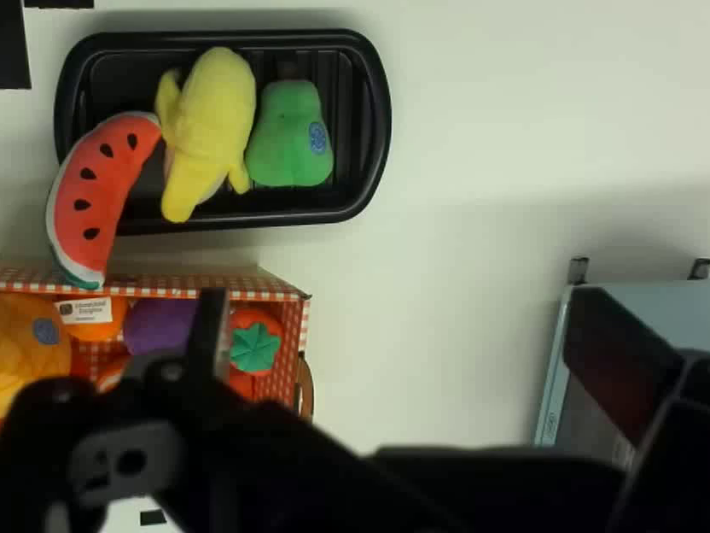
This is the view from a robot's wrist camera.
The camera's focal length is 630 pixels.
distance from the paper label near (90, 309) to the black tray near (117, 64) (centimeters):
18
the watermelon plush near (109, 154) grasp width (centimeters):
5
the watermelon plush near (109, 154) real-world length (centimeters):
12
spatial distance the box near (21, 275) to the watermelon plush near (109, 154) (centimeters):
11
